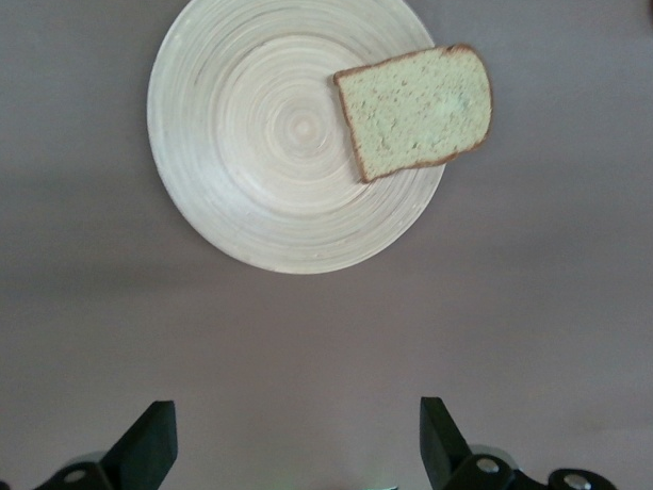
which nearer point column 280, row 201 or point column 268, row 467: point column 280, row 201
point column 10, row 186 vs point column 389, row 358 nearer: point column 10, row 186
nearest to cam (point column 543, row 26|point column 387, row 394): point column 543, row 26
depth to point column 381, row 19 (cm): 40.9
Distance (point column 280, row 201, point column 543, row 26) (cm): 34.6
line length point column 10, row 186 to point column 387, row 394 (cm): 51.0
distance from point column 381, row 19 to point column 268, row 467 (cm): 58.0
